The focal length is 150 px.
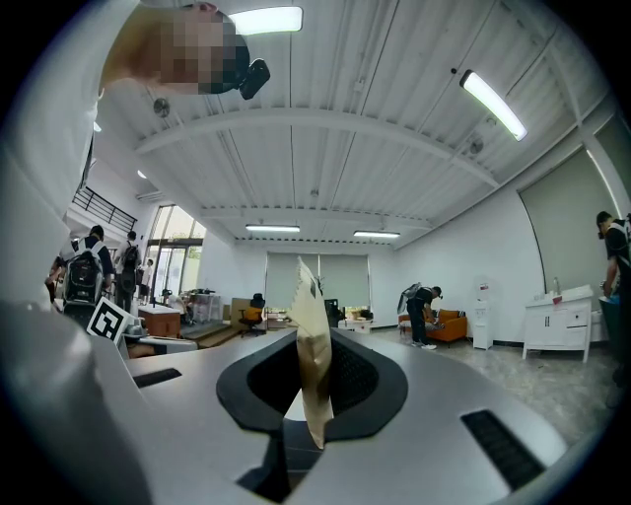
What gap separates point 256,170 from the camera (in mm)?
1994

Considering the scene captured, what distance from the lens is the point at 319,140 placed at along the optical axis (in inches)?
61.44

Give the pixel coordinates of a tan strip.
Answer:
[308, 335]

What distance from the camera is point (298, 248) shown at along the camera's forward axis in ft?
16.11

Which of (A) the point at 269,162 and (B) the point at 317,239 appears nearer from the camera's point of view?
(A) the point at 269,162

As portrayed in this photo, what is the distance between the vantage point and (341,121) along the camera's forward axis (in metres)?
1.16

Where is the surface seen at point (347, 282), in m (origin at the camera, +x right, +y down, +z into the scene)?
(1.053, 0.939, 4.899)

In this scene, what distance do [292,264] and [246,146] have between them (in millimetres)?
3688

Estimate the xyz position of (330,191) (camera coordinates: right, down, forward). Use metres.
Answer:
(0.258, -1.115, 2.517)

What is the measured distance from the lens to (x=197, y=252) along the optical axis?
4.71 meters

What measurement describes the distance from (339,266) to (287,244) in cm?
191.8

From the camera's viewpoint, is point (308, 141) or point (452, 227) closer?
point (308, 141)

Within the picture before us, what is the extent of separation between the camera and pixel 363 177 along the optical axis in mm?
2143

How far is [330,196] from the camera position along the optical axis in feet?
8.72

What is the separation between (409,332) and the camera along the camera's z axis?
3.38 meters

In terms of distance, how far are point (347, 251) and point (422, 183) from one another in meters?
3.19

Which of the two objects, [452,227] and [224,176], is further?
[452,227]

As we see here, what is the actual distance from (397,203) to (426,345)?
2940 millimetres
